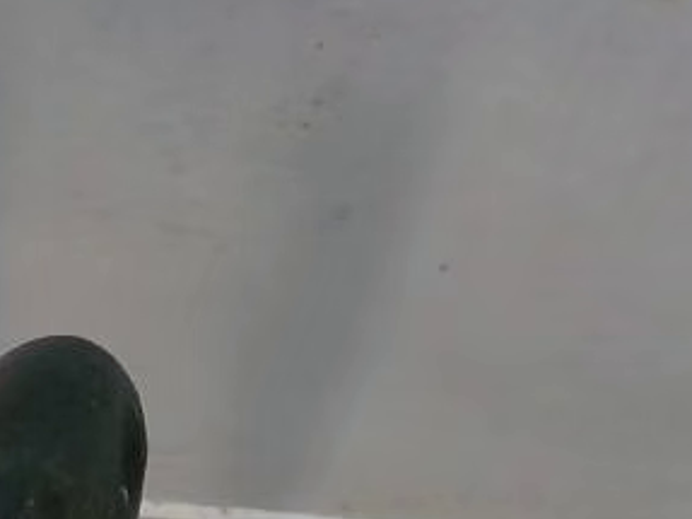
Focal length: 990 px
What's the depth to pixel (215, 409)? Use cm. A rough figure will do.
It's roughly 81 cm from the lens.

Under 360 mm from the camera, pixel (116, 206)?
no

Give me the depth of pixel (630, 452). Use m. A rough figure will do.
About 0.89 m from the camera.

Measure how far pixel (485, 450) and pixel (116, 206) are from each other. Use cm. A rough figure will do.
It comes to 40 cm.

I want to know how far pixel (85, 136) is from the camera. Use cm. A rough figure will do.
Around 64 cm.

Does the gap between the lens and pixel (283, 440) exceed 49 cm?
yes

